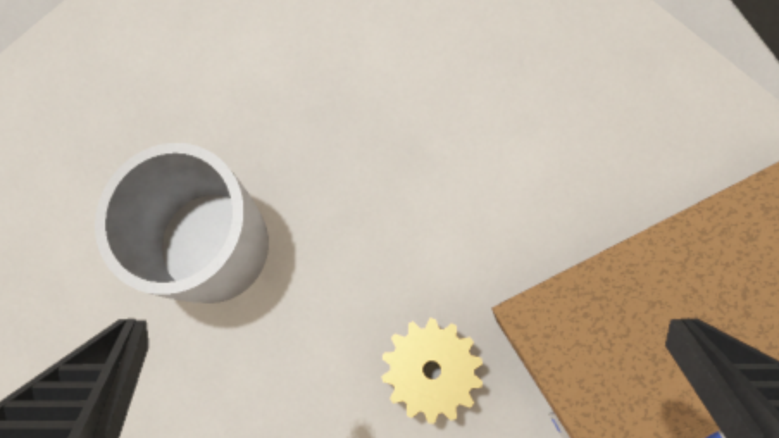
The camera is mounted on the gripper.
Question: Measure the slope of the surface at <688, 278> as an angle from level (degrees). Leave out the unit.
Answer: 33

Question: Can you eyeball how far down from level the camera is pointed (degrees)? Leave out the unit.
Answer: 77

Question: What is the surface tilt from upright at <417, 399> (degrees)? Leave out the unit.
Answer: 90

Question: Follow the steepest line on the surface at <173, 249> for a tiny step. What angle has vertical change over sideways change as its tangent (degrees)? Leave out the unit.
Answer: 0

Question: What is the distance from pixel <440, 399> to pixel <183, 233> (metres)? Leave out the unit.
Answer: 0.12

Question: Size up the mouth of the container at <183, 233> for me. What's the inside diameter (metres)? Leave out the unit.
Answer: 0.05

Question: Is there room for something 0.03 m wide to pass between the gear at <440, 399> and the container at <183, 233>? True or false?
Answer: true

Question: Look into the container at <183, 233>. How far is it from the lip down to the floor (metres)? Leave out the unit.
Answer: 0.05

